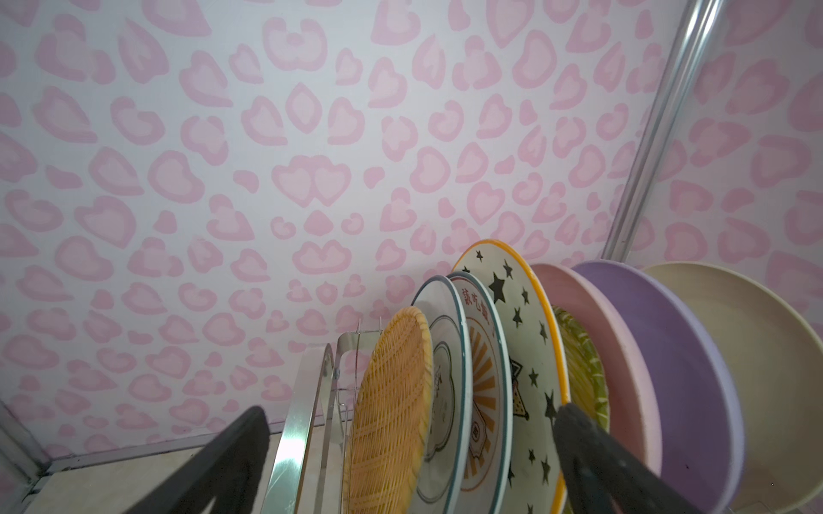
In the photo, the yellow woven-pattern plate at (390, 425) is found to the left of the gripper.
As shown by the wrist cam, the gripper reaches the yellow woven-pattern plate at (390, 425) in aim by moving down.
